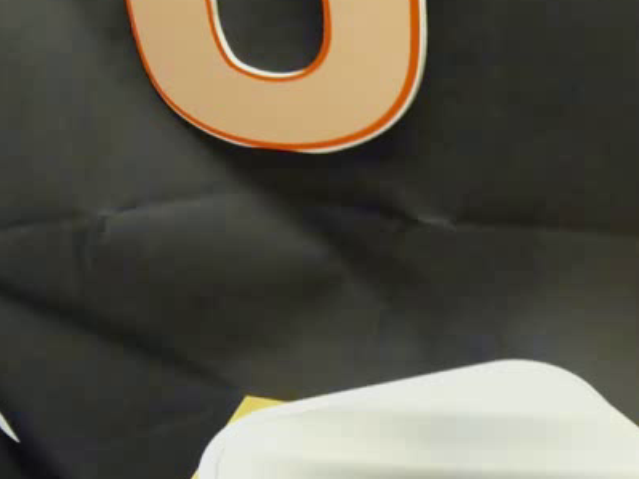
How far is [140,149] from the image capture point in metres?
0.534

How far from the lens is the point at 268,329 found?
0.620m

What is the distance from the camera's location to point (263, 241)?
55.3 centimetres

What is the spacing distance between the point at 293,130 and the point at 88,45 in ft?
0.911

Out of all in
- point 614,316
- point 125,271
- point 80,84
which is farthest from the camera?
point 125,271

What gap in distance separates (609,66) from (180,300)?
531mm

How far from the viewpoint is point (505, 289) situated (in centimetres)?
47.4

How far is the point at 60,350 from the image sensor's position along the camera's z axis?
0.645m

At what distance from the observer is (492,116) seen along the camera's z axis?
380mm

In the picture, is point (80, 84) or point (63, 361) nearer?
point (80, 84)

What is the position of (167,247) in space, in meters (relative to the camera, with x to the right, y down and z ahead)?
(-0.177, 0.006, 0.575)

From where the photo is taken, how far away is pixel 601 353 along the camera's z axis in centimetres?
48.0

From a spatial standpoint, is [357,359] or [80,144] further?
[357,359]

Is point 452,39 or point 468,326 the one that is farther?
point 468,326

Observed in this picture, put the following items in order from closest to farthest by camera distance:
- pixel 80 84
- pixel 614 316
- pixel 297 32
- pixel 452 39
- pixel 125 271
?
1. pixel 452 39
2. pixel 297 32
3. pixel 614 316
4. pixel 80 84
5. pixel 125 271

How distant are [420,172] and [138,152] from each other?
0.308 m

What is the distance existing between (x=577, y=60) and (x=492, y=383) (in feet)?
0.900

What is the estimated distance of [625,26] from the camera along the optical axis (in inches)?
11.76

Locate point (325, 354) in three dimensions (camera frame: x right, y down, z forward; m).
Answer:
(0.004, 0.159, 0.618)

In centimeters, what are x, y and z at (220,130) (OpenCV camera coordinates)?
(-10.3, -12.1, 49.4)

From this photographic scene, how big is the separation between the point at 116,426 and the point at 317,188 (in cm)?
52.6

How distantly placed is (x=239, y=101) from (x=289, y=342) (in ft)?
1.084

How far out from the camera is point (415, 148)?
0.421 metres
